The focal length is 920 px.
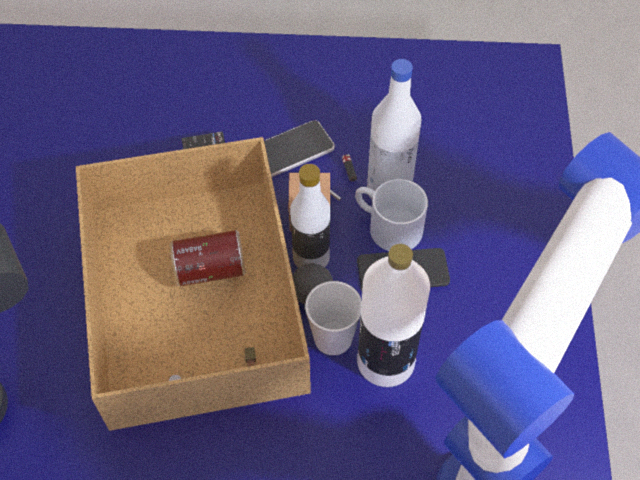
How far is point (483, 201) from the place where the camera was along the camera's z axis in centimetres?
156.0

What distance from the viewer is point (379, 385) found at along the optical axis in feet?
4.52

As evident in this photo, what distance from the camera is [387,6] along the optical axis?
2850 millimetres

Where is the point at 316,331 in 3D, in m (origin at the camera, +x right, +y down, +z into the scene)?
(-0.005, 0.134, 1.339)

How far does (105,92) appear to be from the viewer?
1.69 metres

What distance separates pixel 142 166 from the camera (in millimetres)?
1477

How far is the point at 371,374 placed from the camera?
136.0 cm

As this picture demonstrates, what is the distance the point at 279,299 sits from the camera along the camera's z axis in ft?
4.78

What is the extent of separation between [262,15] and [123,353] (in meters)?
1.67

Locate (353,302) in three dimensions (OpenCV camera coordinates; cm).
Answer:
(5.0, 9.3, 136.5)

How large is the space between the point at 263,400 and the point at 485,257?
0.43m

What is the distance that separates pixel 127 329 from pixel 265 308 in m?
0.22

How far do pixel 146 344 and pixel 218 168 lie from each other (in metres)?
0.32

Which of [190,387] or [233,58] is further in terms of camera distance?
[233,58]

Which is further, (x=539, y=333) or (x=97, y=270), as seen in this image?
(x=97, y=270)

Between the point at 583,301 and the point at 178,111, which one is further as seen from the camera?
the point at 178,111

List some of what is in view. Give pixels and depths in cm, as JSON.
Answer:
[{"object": "cup", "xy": [333, 314], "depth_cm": 141.7}, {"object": "can", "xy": [207, 258], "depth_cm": 141.7}]

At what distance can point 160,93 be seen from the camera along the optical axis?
1.69 m
